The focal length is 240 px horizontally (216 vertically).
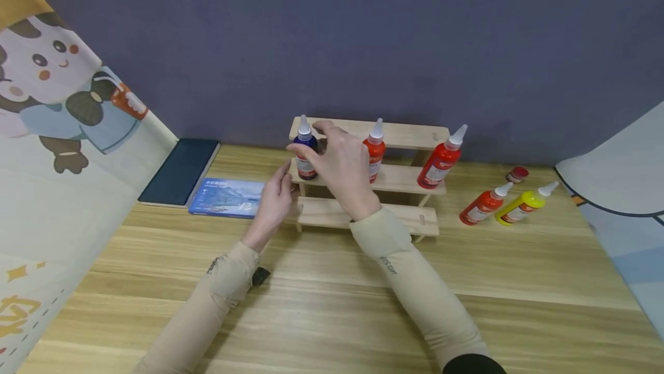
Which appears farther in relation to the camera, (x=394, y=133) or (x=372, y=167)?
(x=394, y=133)

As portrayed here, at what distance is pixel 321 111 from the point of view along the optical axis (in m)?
0.466

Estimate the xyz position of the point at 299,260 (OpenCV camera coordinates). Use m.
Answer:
(-0.059, 0.159, 0.471)

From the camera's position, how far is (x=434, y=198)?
56.0cm

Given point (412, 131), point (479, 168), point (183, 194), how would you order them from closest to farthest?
point (412, 131) < point (183, 194) < point (479, 168)

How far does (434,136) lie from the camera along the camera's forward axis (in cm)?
45.2

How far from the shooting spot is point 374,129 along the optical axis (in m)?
0.358

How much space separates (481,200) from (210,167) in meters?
0.612

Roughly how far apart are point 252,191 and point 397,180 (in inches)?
12.48

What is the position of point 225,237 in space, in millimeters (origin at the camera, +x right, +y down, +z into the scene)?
(-209, 112, 488)

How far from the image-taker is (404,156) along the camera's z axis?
2.190 feet

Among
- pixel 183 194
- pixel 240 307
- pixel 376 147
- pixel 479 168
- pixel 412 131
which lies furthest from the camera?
pixel 479 168

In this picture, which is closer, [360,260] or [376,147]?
[376,147]

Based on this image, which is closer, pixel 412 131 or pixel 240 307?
pixel 240 307

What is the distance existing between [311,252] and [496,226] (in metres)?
0.400

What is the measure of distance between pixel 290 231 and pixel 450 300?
312 millimetres

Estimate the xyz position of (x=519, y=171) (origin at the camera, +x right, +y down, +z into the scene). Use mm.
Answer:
(460, -42, 588)

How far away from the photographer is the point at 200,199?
20.81 inches

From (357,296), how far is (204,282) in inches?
9.90

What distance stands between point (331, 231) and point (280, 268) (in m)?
0.127

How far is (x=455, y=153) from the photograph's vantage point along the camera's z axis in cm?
37.3

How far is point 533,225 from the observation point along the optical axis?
52.1 centimetres

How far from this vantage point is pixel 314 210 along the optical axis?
1.591 feet
